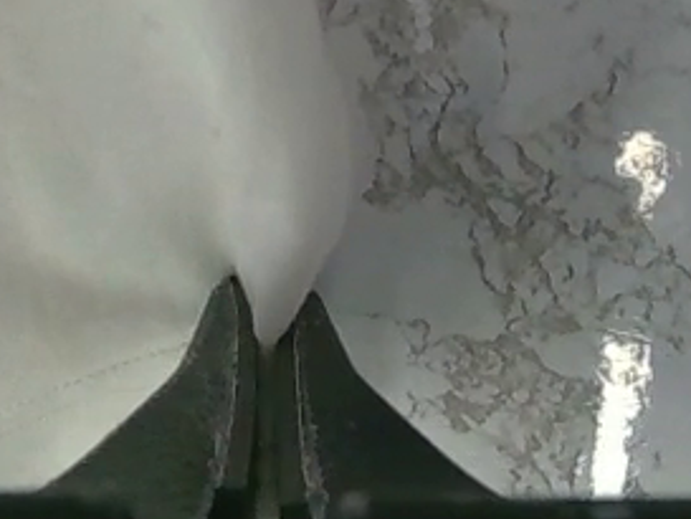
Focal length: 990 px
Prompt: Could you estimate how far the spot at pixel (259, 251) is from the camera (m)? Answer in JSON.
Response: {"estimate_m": 0.138}

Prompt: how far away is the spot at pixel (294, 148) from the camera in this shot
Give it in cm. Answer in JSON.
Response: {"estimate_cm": 13.0}

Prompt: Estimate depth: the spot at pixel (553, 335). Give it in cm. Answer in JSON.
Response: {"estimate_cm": 14.8}

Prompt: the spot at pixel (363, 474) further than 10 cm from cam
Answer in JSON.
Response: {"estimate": false}

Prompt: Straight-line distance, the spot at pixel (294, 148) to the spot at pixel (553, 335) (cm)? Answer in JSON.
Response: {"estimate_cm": 4.8}

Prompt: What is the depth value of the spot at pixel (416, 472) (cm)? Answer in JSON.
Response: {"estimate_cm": 8.3}

